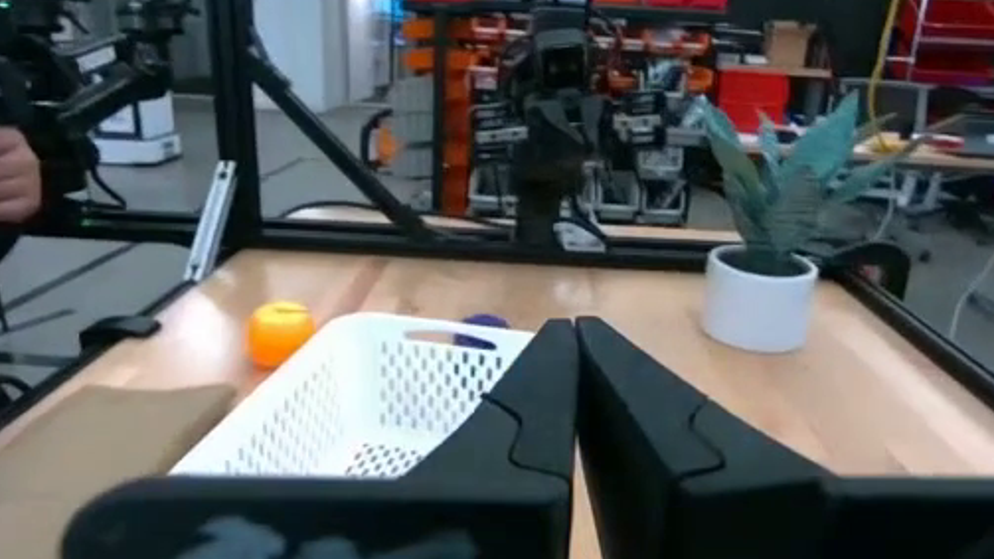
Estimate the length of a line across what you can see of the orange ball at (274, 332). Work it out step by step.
Physical span: about 5.6 cm
Edge pixels: (250, 357), (302, 305)
Span in the image = sqrt((302 - 250)^2 + (357 - 305)^2) = 74 px
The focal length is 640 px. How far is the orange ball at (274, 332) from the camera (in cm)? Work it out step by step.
Depth = focal length * physical span / span in the image = 640 * 5.6 / 74 = 48.4 cm
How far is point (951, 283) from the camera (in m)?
3.092
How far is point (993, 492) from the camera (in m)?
0.034
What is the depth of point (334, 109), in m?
4.893
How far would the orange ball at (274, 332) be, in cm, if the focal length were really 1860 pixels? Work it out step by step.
Depth = focal length * physical span / span in the image = 1860 * 5.6 / 74 = 140.8 cm
